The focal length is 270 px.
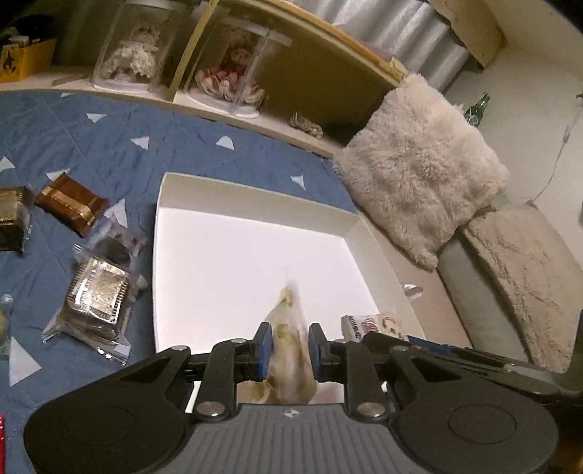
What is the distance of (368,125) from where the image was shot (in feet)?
1.86

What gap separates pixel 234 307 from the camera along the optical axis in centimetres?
27.6

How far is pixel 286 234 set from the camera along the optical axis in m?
0.39

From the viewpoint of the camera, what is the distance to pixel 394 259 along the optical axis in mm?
556

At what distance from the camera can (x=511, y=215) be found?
53.5cm

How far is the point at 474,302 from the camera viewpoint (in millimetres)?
544

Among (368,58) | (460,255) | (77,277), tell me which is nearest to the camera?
(77,277)

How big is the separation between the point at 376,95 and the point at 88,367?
103.7cm

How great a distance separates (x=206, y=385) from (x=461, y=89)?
4.603 feet

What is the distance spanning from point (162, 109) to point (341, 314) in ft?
1.59

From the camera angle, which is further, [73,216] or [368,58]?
[368,58]

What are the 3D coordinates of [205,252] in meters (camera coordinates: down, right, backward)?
(-0.016, -0.098, -0.301)

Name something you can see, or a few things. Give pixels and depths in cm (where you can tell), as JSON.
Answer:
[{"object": "brown wrapped bar", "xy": [71, 208], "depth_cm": 21.5}, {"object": "clear-wrapped packet", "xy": [97, 295]}, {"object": "quilted blue cover", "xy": [109, 146], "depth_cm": 29.9}]

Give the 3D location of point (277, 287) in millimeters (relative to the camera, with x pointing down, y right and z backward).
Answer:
(26, -16, -323)

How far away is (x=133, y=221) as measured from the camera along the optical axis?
27.0 cm

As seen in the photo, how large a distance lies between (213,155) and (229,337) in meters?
0.31

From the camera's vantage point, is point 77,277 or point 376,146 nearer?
point 77,277

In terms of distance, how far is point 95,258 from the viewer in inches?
7.68
